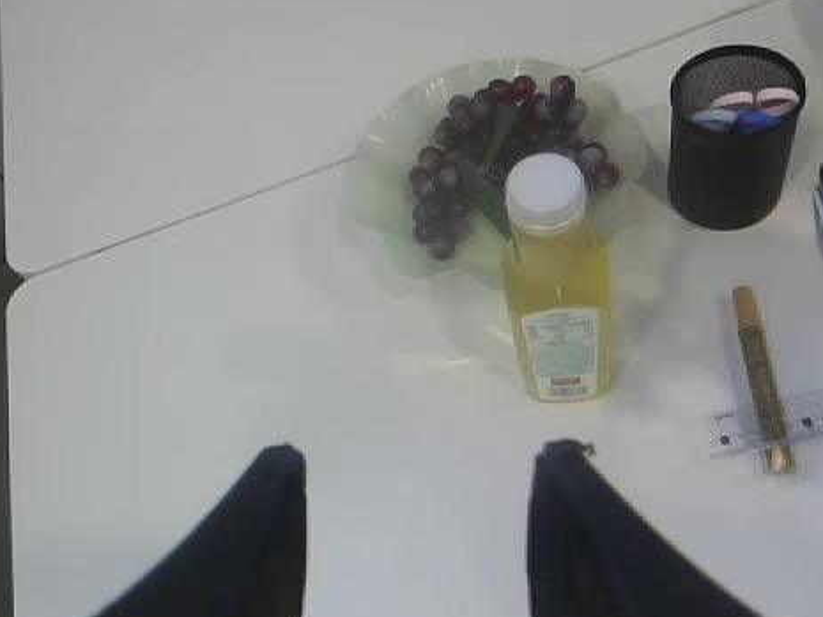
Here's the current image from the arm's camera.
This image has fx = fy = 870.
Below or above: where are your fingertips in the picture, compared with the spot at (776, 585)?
Above
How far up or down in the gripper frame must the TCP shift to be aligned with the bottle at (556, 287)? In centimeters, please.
Down 10.3 centimeters
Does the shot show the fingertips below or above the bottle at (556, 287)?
Below
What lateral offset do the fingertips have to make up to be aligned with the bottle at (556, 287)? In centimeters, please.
Right 8.1 centimeters
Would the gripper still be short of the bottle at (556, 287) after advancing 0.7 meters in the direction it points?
No
